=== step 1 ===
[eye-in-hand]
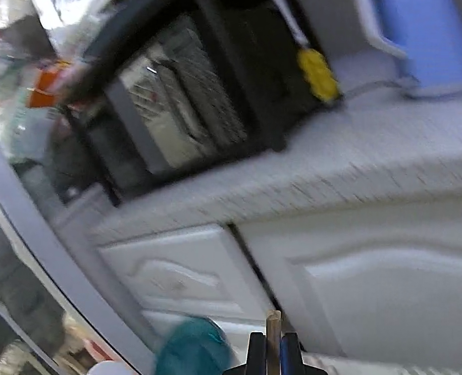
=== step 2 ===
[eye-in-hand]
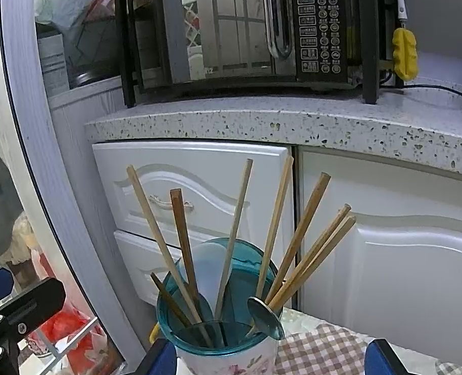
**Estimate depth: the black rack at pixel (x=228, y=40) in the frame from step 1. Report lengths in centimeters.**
Around 41.7 centimetres.

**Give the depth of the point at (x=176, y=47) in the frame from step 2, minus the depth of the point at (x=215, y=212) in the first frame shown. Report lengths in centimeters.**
11.4 centimetres.

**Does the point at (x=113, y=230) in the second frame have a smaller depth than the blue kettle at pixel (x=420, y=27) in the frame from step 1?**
Nope.

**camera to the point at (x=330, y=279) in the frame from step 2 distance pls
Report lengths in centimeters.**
Around 44.3 centimetres.

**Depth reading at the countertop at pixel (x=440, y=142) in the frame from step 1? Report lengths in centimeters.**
Around 27.0 centimetres.

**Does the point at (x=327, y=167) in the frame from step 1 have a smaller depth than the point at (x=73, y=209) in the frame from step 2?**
Yep.

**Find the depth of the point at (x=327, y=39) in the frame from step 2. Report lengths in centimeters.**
Around 39.2 centimetres.

